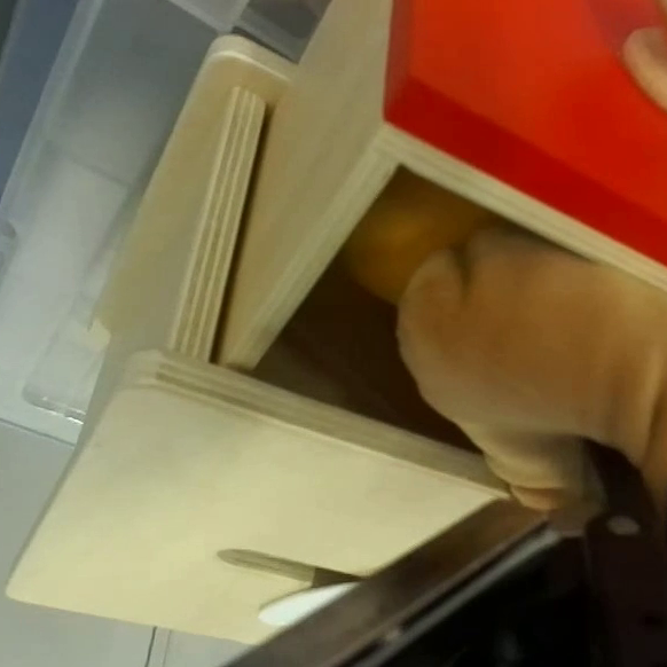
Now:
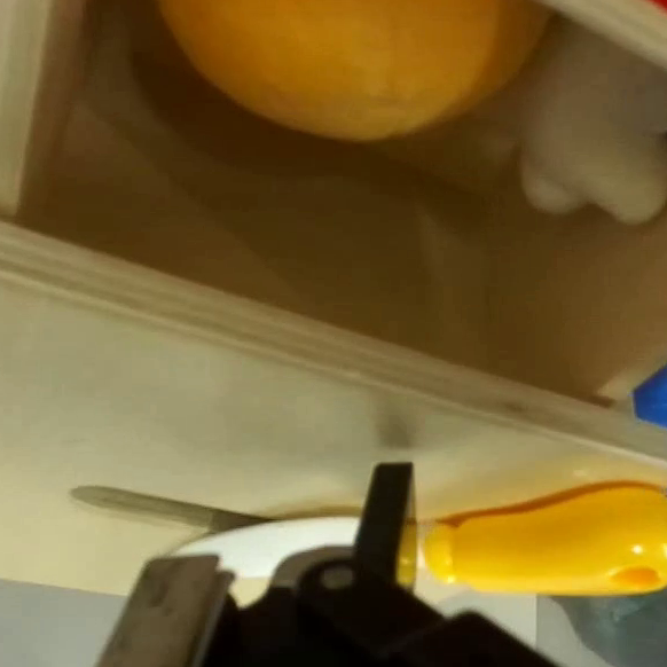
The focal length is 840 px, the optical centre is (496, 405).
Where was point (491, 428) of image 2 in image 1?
hidden
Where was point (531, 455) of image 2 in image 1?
hidden
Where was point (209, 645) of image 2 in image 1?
on the gripper
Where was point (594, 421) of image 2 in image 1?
hidden
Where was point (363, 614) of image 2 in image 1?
on the gripper
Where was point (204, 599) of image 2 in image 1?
on the gripper
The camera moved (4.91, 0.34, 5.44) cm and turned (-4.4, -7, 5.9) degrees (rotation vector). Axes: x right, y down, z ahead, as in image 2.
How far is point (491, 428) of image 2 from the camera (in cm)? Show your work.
Same point in image 1: hidden, so can't triangulate
Depth by eye ~ 15.1 cm
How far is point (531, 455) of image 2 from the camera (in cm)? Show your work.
Same point in image 1: hidden, so can't triangulate
Depth by eye ~ 16.0 cm
